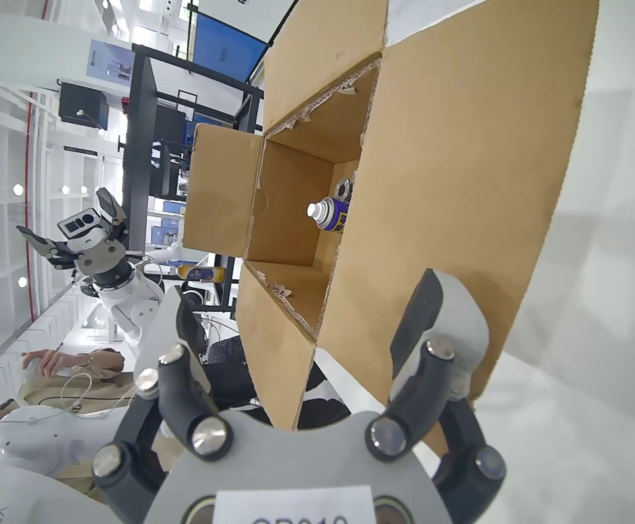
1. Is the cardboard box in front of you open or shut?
The cardboard box is open, with its flaps spread out.
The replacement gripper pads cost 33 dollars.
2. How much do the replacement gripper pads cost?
33 dollars
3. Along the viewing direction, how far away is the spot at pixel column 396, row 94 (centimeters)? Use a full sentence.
The depth of the spot at pixel column 396, row 94 is 15.1 cm.
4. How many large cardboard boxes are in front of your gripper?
There is one large cardboard box.
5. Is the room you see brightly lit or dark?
The room is brightly lit.
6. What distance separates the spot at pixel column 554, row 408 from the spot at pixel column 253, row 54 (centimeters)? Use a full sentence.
The real-world distance between the spot at pixel column 554, row 408 and the spot at pixel column 253, row 54 is approximately 414.7 cm.
